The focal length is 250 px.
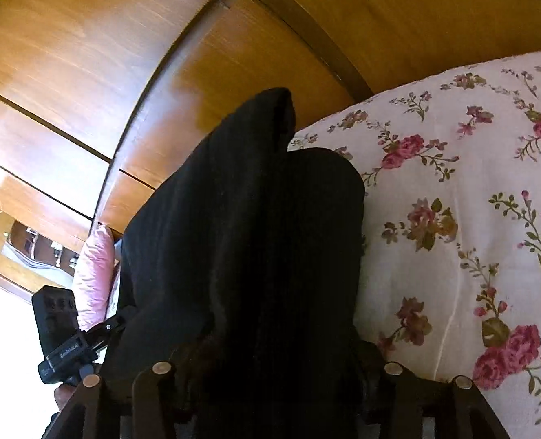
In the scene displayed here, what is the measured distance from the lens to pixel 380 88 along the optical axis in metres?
0.20

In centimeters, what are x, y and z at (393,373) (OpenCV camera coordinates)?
(4.2, 5.1, 6.5)

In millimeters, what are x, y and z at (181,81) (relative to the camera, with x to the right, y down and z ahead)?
(-99, -158, 240)

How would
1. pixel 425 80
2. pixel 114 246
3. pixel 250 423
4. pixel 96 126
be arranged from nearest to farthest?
pixel 250 423 < pixel 425 80 < pixel 96 126 < pixel 114 246

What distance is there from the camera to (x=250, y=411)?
0.249 ft

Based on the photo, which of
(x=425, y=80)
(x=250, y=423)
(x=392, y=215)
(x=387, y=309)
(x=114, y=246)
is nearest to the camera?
(x=250, y=423)

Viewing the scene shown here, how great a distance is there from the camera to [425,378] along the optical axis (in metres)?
0.07

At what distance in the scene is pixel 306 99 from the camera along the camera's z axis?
0.24 meters

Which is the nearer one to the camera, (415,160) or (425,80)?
(415,160)

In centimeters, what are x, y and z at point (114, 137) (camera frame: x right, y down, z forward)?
(-24.5, -13.8, 32.8)

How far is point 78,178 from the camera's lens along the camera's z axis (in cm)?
44.5

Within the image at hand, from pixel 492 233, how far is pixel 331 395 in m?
0.10

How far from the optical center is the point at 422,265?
0.10 meters

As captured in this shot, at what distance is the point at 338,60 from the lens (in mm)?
193

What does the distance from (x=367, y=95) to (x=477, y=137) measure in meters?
0.14

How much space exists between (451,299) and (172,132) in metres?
0.34

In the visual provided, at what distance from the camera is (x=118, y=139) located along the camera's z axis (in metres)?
0.33

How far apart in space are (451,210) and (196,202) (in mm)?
130

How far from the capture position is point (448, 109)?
0.392 feet

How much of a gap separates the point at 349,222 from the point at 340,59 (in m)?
0.18

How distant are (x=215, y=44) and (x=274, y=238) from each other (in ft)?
0.70

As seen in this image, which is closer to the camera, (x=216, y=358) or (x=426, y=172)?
(x=216, y=358)
